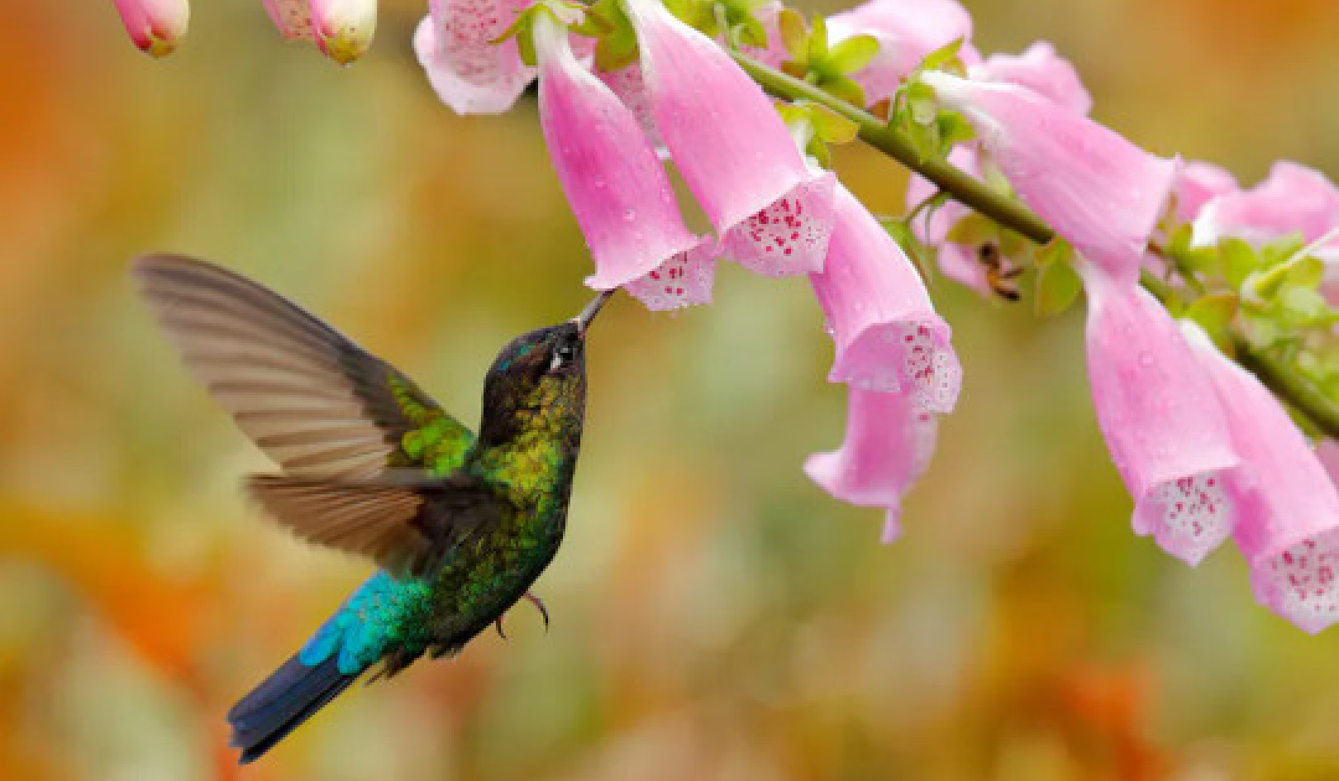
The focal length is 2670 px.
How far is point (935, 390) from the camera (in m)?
0.43
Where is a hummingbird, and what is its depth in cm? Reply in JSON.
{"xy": [380, 476], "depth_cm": 43.3}
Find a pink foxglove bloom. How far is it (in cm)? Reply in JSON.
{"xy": [1161, 420], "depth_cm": 46.1}
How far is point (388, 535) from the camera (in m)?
0.45
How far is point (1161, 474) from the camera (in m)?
0.46
